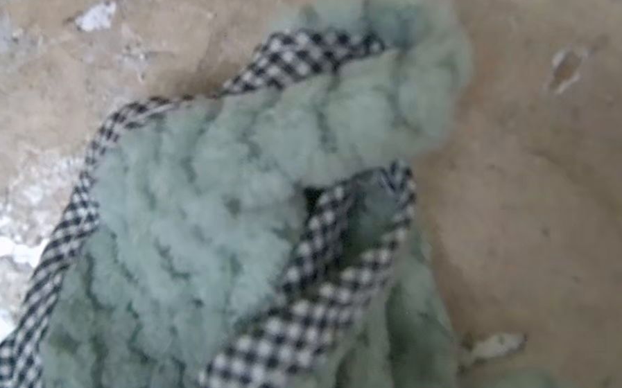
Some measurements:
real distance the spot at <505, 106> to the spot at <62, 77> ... 9.6 cm.
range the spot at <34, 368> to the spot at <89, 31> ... 6.4 cm.
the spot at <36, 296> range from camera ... 8.7 cm.
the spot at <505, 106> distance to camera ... 10.6 cm.
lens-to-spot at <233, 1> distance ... 9.6 cm.
